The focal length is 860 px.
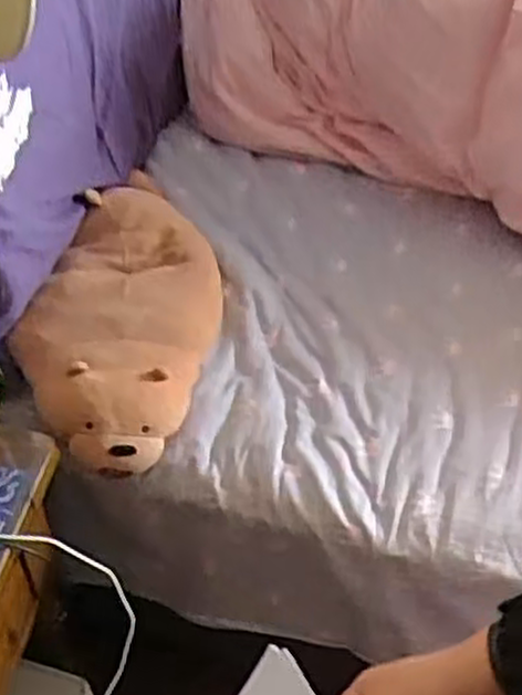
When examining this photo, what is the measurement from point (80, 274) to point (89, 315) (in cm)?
7.0

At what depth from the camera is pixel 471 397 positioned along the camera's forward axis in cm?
105.6

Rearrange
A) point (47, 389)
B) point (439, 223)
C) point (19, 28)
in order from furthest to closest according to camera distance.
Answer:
point (439, 223)
point (47, 389)
point (19, 28)

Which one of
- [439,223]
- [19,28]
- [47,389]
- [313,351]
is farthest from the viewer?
[439,223]

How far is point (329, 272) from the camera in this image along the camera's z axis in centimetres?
118.1

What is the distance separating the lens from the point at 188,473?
3.181 feet

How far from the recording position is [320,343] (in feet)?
3.581

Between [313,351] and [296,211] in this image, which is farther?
[296,211]

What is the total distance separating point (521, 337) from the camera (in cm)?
113.3

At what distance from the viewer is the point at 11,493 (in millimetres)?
812

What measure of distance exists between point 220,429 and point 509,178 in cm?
52.0

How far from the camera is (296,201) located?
1.250 m

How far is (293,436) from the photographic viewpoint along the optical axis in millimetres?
996

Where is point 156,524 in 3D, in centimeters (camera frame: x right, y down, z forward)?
(-12.7, 21.5, 102.7)

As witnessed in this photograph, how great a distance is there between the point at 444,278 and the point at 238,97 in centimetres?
38.4

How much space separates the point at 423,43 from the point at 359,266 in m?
0.287

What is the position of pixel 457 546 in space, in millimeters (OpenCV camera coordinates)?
(218, 220, 938)

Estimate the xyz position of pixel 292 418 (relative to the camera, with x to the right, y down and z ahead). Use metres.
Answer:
(0.037, 0.085, 1.014)

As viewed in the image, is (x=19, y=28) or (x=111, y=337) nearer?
(x=19, y=28)

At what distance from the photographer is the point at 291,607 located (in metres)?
1.058

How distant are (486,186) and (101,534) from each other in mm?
692

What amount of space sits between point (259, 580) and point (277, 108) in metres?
0.660

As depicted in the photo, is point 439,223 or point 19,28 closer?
point 19,28
